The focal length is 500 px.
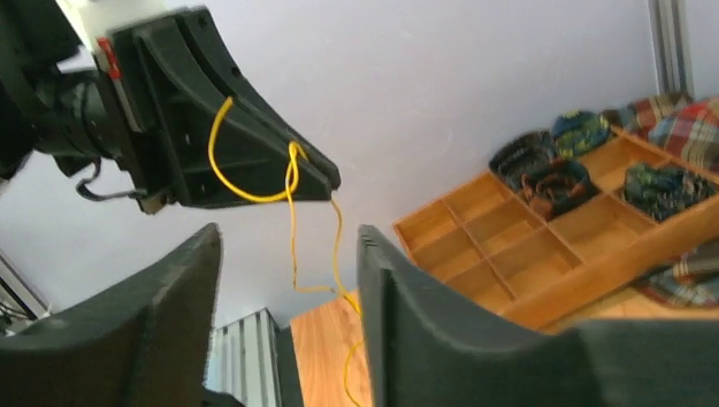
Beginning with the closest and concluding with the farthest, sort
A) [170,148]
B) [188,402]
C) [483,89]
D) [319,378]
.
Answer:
[188,402]
[170,148]
[319,378]
[483,89]

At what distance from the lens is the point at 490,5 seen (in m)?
0.68

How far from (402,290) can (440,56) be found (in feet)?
2.14

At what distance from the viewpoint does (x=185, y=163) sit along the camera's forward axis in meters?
0.25

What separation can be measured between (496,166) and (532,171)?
0.223 feet

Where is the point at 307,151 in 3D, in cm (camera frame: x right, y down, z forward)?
(-2.7, -2.7, 25.3)

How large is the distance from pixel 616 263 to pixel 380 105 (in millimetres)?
353

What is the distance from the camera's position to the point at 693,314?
0.56m

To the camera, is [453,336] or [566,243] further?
[566,243]

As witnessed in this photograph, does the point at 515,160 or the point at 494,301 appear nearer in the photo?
the point at 494,301

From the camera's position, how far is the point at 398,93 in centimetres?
71.0

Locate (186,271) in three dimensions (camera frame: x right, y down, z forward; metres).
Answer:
(-0.037, 0.015, 0.103)

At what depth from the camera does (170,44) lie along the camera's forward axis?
0.23 metres

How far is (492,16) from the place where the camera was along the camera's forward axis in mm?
691

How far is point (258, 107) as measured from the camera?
0.834ft

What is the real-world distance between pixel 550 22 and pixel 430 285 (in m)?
0.72

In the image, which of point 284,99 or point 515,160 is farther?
point 515,160

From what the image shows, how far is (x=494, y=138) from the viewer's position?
778mm

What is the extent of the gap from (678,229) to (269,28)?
0.53 meters

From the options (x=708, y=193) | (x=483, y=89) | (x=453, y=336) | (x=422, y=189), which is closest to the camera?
(x=453, y=336)

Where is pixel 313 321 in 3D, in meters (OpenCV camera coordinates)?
(-0.071, 0.178, 0.760)

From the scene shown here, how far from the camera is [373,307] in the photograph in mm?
117

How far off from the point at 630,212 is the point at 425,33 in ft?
1.11
